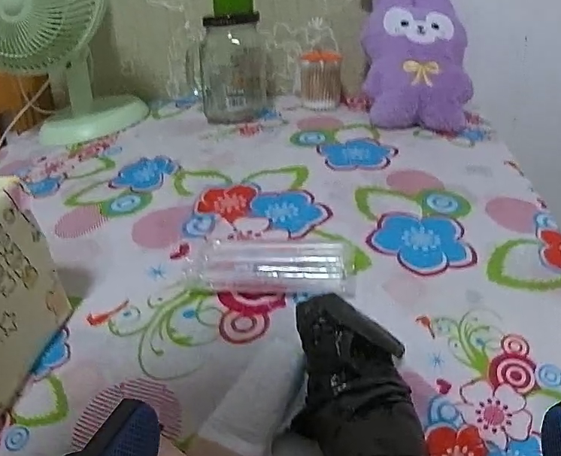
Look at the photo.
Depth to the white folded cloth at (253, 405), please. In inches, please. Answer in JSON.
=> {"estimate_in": 7.8}
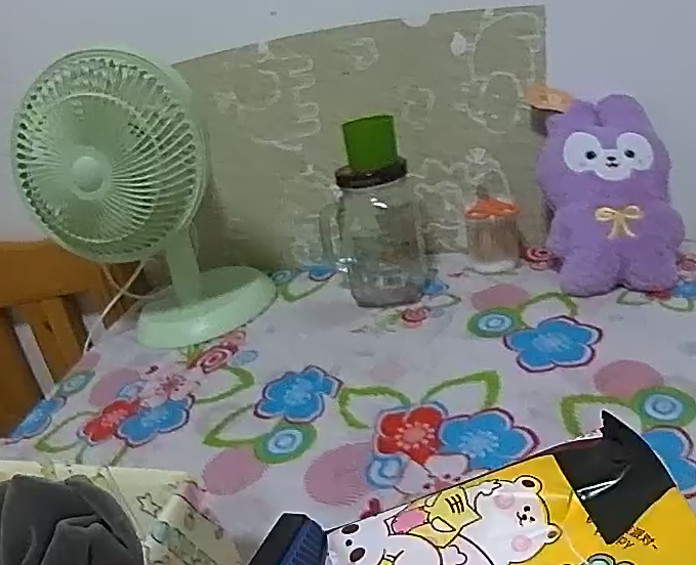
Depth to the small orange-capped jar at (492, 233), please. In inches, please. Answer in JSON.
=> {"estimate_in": 25.7}
